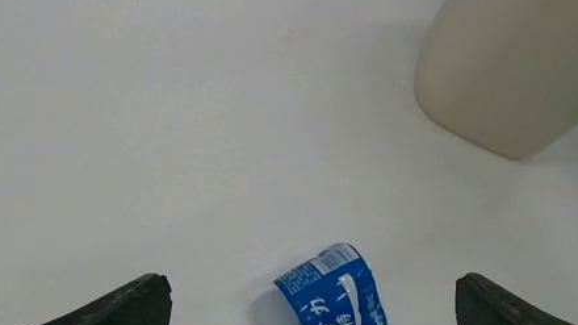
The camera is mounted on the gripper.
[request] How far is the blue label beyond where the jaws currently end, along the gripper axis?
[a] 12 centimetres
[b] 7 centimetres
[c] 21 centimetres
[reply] a
